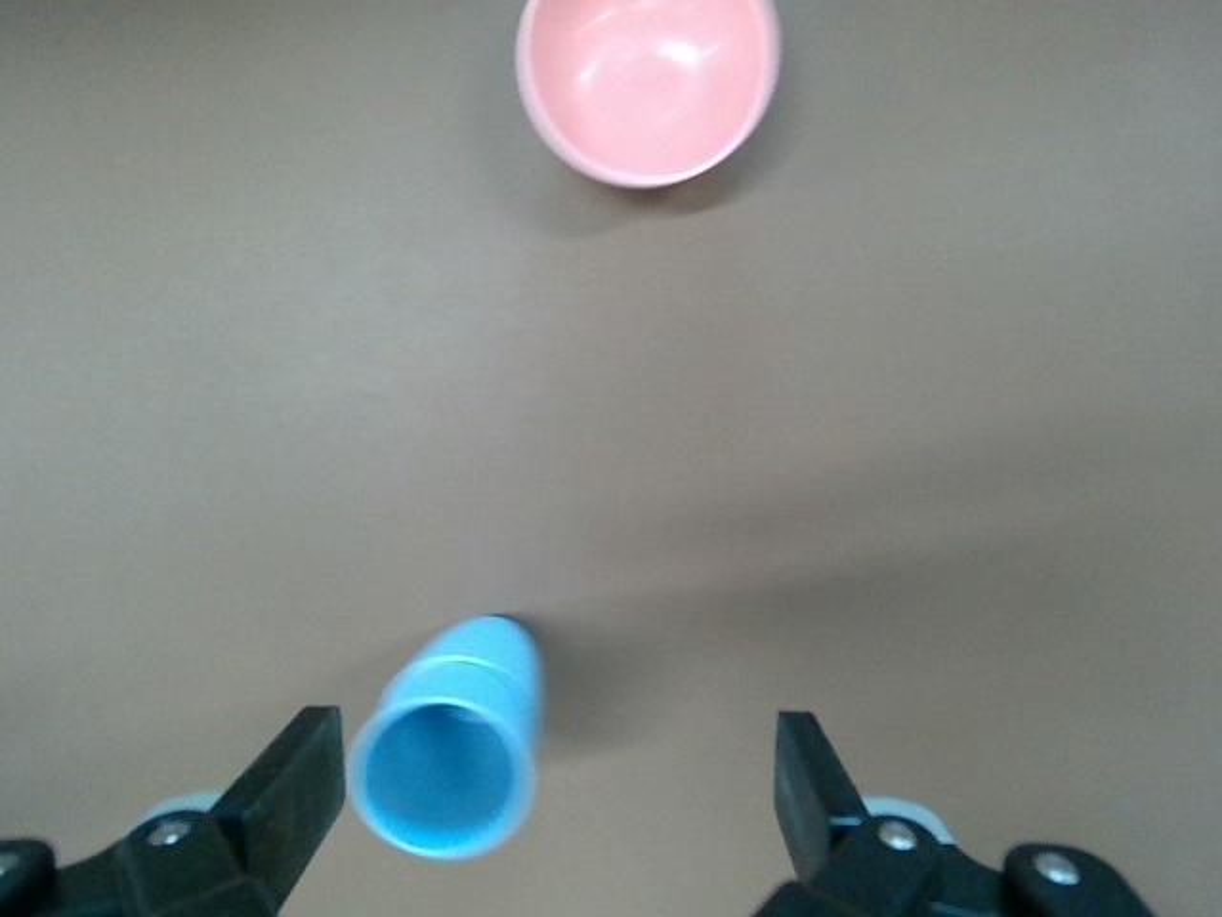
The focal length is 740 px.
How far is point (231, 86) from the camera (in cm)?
44.6
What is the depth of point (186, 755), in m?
0.497
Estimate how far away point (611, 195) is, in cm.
45.2
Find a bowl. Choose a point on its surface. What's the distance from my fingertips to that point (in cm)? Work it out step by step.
Where the fingertips would meet: pixel (567, 730), depth ≈ 16.4 cm
Bowl: pixel (642, 90), depth ≈ 43.5 cm
Forward = object depth - fingertip depth = 43.5 - 16.4 = 27.1 cm
Right of the fingertips ≈ 2.7 cm
Down from the fingertips ≈ -27.9 cm
Distance = √(forward² + right² + down²) = √(27.1² + 2.7² + (-27.9)²) = 39.0 cm
